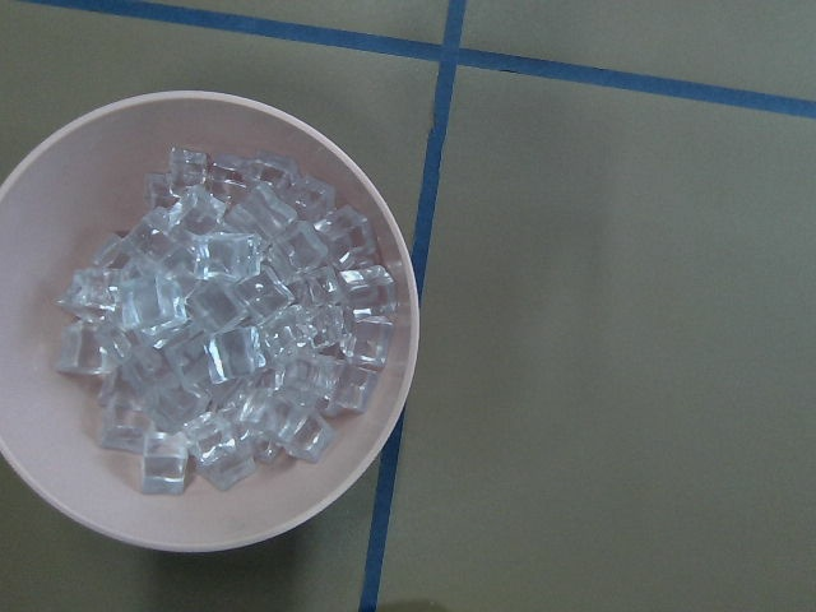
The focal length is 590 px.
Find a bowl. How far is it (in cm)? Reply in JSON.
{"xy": [72, 194], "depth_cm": 28.7}
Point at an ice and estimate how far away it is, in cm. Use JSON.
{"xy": [162, 455], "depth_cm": 30.1}
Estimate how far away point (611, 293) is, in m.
0.355
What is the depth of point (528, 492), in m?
0.357
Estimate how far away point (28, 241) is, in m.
0.281
